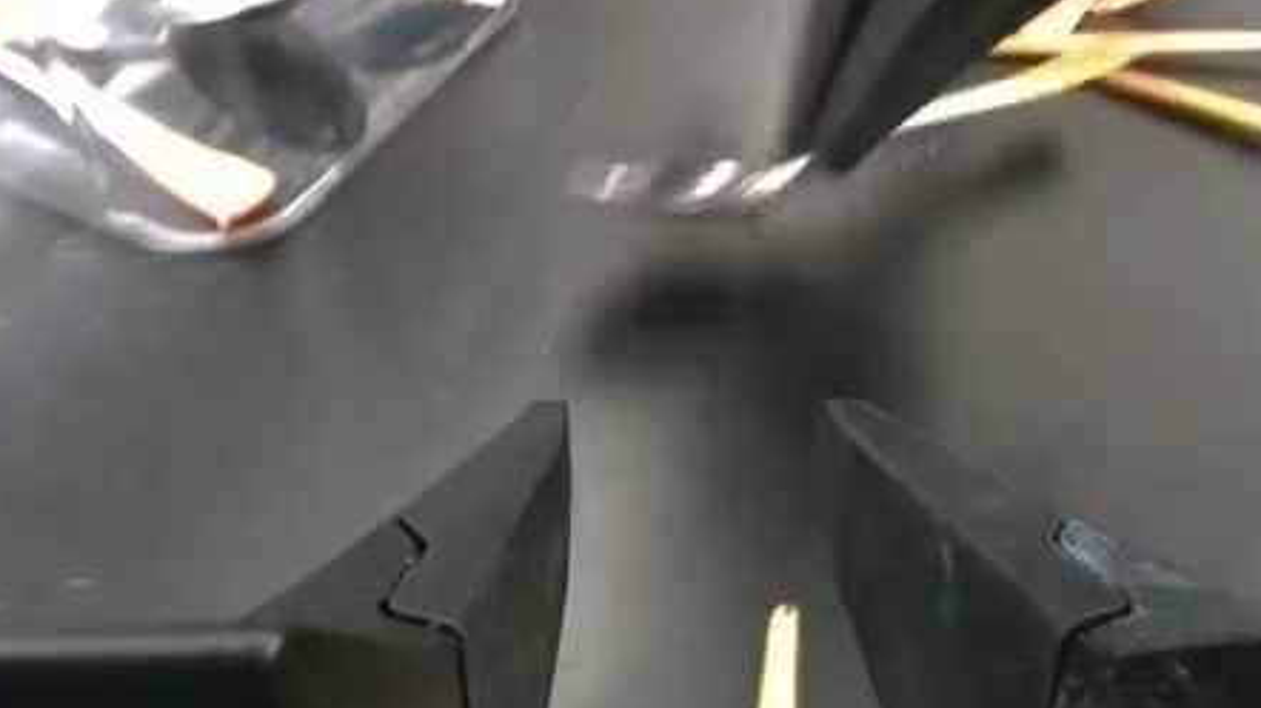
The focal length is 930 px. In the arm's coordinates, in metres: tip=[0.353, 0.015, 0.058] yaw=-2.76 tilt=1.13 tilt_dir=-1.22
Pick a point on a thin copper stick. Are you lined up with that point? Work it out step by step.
Thin copper stick: at (777, 695)
Where the gripper would land if lowered straight down: (651, 656)
Gap right in the image ≈ 0.020 m
Gap up in the image ≈ -0.006 m
Image right, in the arm's axes = (cos(yaw), sin(yaw)) = (cos(-2.76), sin(-2.76)) = (-0.928, -0.372)
Image up, in the arm's axes = (-sin(yaw), cos(yaw)) = (0.372, -0.928)
Move = gap right × image right + gap up × image up = 0.020 × (-0.928, -0.372) + (-0.006) × (0.372, -0.928) = (-0.021, -0.002) m
Target = tip + move = (0.353, 0.015) + (-0.021, -0.002) = (0.332, 0.013) m
Length of the move = √((-0.021)² + (-0.002)²) = 0.021 m
Lined up (within 0.02 m)? 0.021 ≥ 0.02, so no
